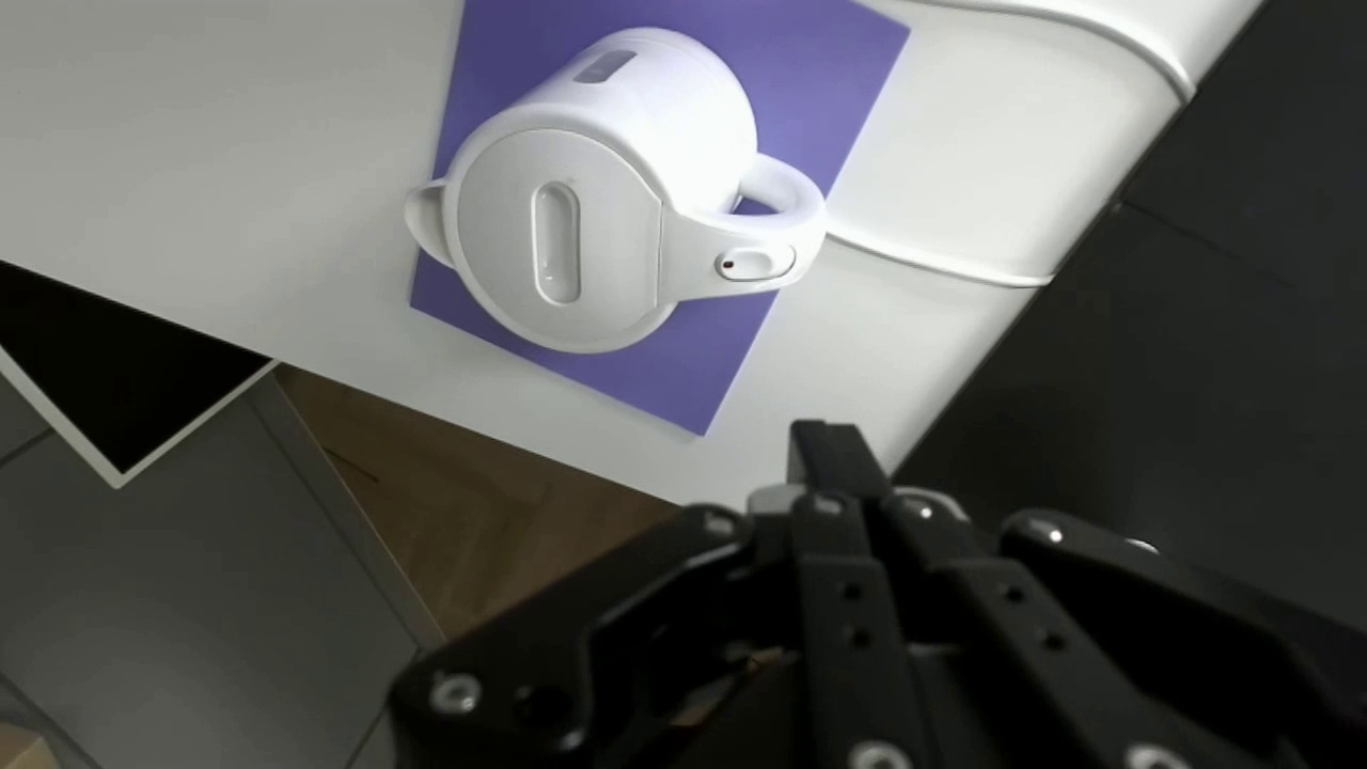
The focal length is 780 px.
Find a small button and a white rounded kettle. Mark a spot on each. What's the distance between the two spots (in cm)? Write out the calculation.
Small button: at (756, 263), depth ≈ 35.8 cm
White rounded kettle: at (585, 231), depth ≈ 35.5 cm
Offset across the image ≈ 7.9 cm
Depth offset = 35.8 - 35.5 = 0.3 cm
Straight-line distance = √(offset across the image² + depth offset²) = √(7.9² + 0.3²) = 7.9 cm
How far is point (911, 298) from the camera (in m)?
0.533
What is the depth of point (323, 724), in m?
1.681
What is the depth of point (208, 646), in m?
1.462
